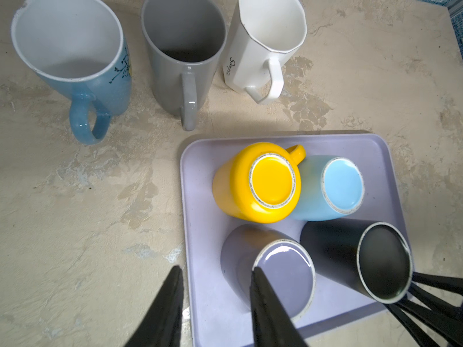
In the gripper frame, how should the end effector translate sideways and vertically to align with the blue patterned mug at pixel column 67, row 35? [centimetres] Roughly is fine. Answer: left: 16, up: 11
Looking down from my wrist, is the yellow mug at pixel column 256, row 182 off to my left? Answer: no
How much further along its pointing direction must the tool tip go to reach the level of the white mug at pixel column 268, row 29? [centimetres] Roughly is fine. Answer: 24
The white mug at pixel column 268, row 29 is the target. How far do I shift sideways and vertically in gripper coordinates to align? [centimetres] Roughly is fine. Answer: right: 6, up: 13
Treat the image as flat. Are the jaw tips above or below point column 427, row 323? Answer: above
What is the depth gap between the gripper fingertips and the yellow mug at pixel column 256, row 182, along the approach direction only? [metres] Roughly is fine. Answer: 0.10
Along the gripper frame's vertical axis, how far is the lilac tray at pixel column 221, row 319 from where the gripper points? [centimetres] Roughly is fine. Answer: down: 19
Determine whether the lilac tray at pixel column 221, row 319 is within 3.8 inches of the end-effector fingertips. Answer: no
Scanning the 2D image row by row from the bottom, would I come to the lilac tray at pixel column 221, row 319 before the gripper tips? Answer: yes
